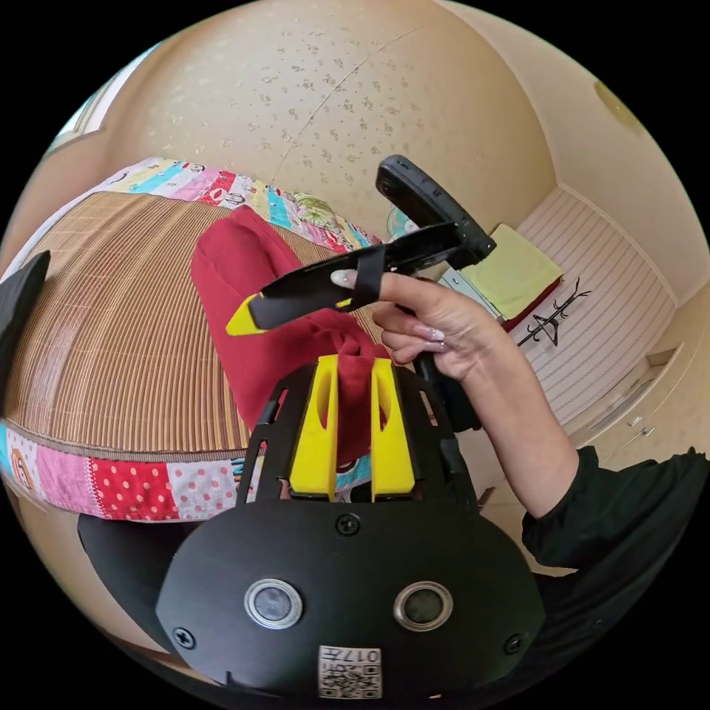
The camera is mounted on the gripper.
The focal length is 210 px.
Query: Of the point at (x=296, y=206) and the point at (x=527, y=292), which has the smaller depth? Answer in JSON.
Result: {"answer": "point at (x=296, y=206)"}
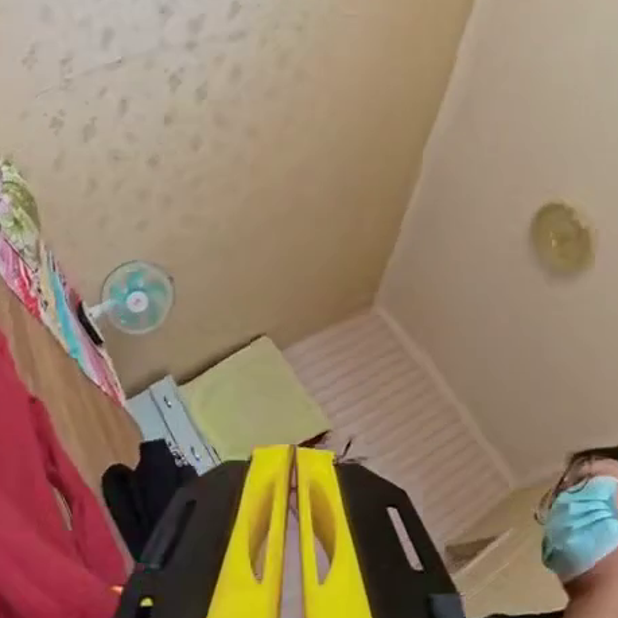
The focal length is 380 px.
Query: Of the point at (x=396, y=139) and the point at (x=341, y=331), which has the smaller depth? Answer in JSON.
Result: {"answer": "point at (x=396, y=139)"}
